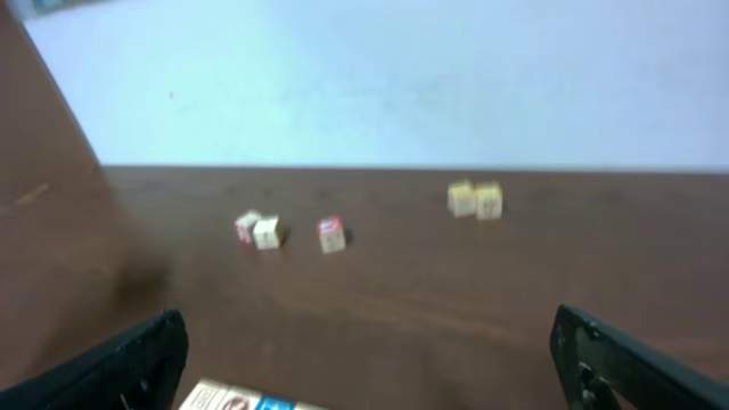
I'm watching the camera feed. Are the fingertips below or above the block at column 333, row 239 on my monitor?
The fingertips appear below the block at column 333, row 239 in the image.
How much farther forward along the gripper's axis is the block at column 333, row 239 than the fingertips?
Looks like 33.5 centimeters.
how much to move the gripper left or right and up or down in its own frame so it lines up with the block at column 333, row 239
Move 3.8 centimeters left and 16.5 centimeters down.
